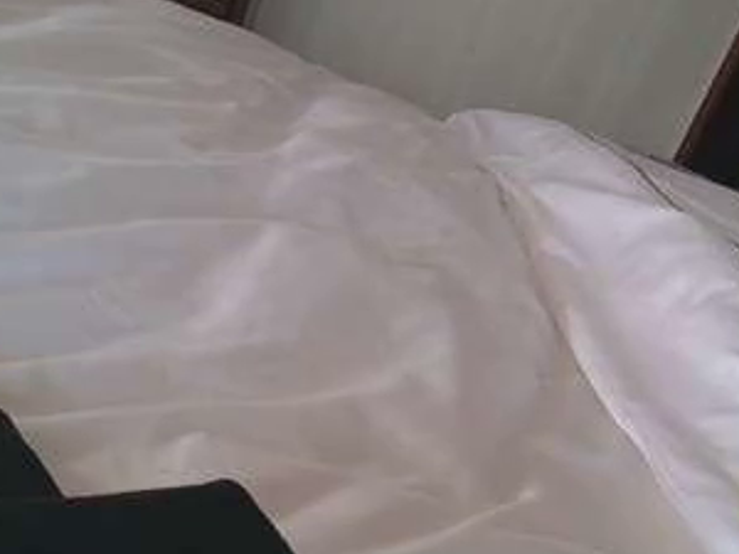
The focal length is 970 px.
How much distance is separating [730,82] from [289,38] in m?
1.47

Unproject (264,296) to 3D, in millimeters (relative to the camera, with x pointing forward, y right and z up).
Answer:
(538, -57, -12)

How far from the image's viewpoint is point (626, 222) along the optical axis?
0.88m

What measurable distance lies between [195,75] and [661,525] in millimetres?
702

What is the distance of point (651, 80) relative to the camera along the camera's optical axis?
3.38 metres

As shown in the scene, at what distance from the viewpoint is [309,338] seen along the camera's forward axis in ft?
1.66

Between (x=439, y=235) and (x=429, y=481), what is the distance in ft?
1.22

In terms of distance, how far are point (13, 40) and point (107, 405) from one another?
0.55 metres

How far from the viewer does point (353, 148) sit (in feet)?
2.97

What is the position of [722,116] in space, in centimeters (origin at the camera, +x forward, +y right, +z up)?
(327.0, 118.6, 53.2)

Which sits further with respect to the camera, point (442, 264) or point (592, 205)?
point (592, 205)

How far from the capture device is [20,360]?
1.329 ft

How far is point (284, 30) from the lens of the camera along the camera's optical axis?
332.2 centimetres

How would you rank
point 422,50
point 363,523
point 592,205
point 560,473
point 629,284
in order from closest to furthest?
1. point 363,523
2. point 560,473
3. point 629,284
4. point 592,205
5. point 422,50

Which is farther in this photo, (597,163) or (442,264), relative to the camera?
(597,163)

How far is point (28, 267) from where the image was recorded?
0.48m

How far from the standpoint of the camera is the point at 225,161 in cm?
72.9

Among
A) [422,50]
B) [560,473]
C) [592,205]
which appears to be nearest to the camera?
[560,473]

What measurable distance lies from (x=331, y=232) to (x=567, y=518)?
30.4 cm

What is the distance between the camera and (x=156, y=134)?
746mm

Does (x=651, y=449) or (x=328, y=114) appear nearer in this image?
(x=651, y=449)

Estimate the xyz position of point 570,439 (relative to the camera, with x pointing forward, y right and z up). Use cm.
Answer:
(52.2, 11.1, -9.0)

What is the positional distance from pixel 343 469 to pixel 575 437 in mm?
182
